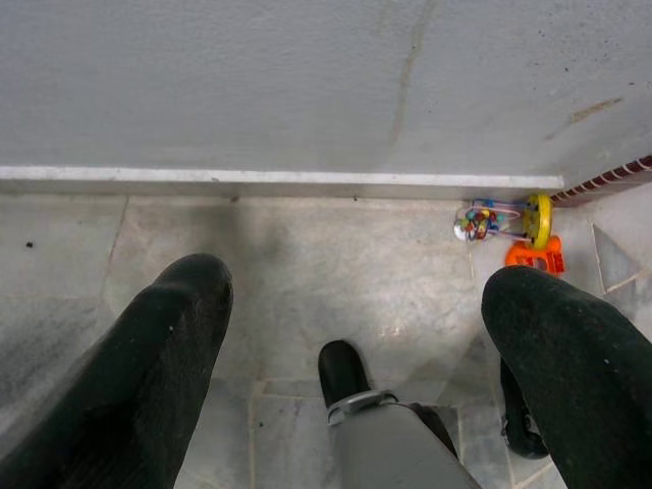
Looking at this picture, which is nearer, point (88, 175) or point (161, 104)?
point (161, 104)

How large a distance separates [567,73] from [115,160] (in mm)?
538

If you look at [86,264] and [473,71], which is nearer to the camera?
[473,71]

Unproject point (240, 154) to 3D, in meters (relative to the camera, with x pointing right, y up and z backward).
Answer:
(-0.115, 0.115, -0.526)

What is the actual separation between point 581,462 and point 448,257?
64.1 cm

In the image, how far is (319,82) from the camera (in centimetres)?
34.5

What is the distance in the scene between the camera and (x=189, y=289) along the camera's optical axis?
0.262 feet

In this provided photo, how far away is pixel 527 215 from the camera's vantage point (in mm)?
651

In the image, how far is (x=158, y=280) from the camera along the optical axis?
8.6 centimetres

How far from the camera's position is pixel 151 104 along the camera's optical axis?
0.391 m

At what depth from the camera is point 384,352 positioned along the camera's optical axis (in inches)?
26.49

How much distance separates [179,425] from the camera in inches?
2.88

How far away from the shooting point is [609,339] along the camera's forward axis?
2.64 inches

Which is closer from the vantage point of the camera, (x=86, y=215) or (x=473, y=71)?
(x=473, y=71)

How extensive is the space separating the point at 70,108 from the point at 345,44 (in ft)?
0.946

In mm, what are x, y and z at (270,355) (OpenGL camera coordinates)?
(-98, -179, -669)

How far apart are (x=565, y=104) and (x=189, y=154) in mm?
425
